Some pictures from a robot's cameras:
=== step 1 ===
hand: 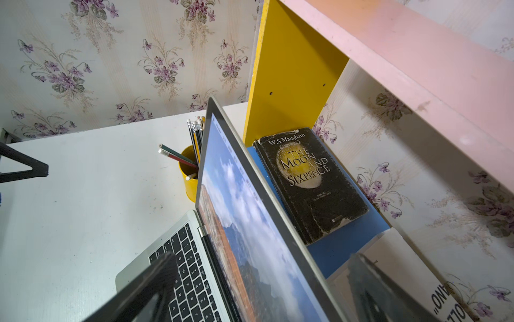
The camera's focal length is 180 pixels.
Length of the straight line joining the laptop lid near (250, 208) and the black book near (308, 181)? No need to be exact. 243 mm.
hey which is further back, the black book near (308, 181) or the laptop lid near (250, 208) The black book.
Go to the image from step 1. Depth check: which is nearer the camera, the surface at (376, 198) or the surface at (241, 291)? The surface at (241, 291).
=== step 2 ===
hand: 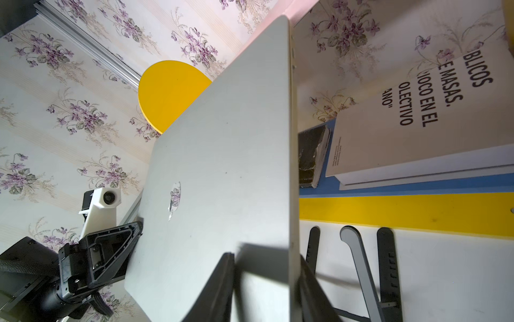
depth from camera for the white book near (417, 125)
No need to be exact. 242 mm.
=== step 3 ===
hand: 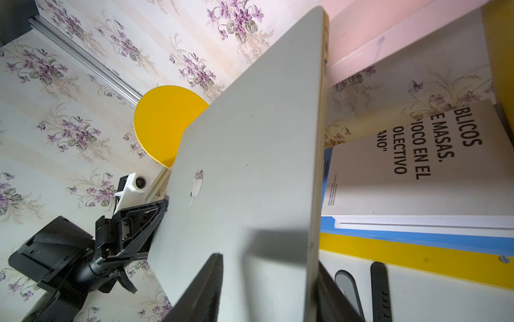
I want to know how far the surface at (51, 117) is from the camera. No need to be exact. 576 mm.
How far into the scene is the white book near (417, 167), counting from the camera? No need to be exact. 252 mm.
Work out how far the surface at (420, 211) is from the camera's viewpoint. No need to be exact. 222 mm.
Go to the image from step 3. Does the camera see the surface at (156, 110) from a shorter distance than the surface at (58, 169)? Yes.
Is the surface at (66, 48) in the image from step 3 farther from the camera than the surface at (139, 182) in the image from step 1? Yes.
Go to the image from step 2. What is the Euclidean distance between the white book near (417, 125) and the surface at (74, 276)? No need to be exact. 488 mm.
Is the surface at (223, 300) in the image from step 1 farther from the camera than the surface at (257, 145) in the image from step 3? Yes.
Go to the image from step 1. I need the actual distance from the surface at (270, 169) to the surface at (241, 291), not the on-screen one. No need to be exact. 204 mm.
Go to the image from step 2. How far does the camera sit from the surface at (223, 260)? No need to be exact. 85 mm.
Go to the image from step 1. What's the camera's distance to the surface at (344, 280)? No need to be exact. 243 mm.
